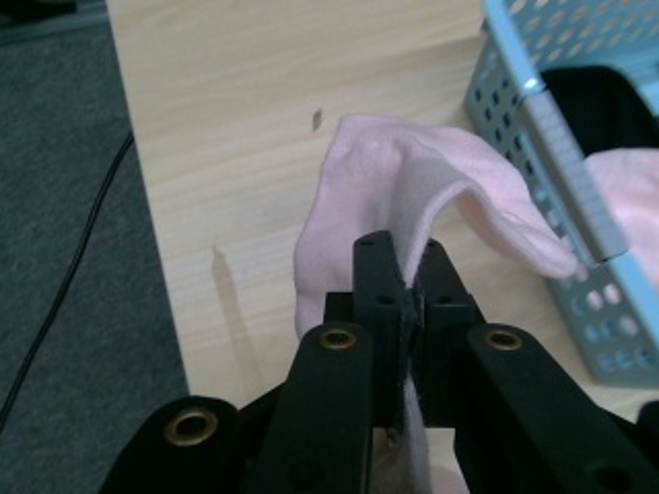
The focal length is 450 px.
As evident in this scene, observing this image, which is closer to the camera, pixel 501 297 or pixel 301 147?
pixel 501 297

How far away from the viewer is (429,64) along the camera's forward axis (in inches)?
11.72

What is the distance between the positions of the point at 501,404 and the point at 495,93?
0.723 feet

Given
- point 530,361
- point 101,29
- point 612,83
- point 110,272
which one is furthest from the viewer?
point 101,29

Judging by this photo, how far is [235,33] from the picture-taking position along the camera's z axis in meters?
0.31

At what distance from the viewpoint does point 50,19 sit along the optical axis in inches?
44.17

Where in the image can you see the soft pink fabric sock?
(404, 194)

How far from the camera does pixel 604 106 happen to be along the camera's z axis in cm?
27.1

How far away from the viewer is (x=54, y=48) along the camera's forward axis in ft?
3.60

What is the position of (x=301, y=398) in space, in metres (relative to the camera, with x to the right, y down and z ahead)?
(-0.004, 0.020, 0.061)

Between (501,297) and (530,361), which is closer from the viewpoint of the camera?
(530,361)

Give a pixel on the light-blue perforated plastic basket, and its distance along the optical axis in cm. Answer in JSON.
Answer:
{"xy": [577, 221], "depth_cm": 18.2}

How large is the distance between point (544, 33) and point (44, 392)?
3.162ft

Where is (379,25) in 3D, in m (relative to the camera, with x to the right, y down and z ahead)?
(0.035, -0.154, 0.309)

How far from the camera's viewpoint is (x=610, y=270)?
0.557 ft

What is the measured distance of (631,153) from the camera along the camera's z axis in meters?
0.24

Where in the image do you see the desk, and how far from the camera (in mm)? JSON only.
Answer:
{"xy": [229, 155], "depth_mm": 278}

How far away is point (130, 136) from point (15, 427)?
610 millimetres

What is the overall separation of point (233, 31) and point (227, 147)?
90mm

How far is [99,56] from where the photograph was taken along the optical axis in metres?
1.08
